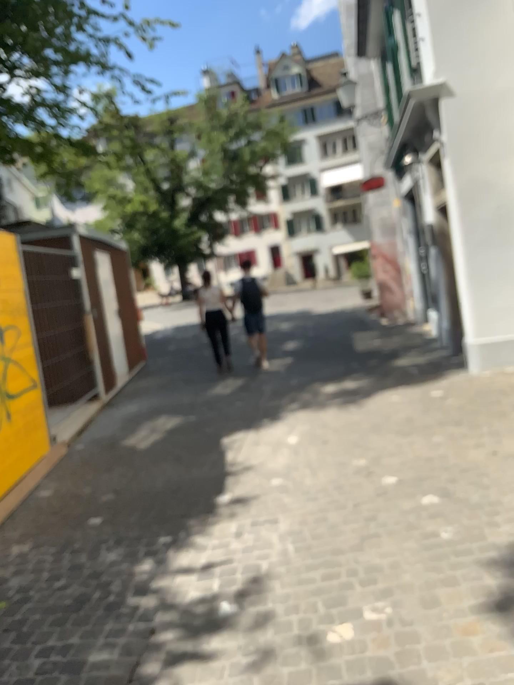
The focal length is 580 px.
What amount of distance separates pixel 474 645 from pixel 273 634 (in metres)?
0.78

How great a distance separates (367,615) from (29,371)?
3.70 m

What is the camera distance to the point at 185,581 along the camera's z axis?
292 centimetres

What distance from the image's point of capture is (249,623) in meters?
2.45

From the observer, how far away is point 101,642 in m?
2.54

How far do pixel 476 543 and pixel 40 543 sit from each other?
2.58m

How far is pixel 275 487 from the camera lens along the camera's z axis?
13.1 ft

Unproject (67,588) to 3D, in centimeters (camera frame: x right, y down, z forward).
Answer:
(-100, 130, 303)

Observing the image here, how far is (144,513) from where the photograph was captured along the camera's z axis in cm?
390

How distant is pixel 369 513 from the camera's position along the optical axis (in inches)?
126

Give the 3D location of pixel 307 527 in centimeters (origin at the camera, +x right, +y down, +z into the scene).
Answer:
(28, 105, 324)

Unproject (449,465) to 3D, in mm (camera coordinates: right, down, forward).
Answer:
(1206, 787, 3635)

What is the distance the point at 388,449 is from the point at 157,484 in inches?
69.5

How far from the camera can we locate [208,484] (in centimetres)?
430

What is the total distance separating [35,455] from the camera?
4957 mm

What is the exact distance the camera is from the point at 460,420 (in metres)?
4.49
